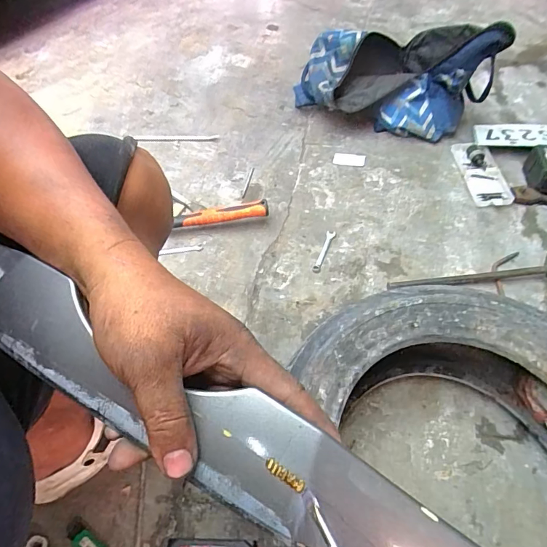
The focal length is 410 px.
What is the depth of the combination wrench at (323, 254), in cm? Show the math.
Edges: (332, 231), (314, 272)
Physical span parallel to the image plane ~ 10.2 cm
Apparent span = sqrt((332 - 314)**2 + (272 - 231)**2) = 45 px
Depth = focal length * physical span / apparent span = 410 * 10.2 / 45 = 92.9 cm
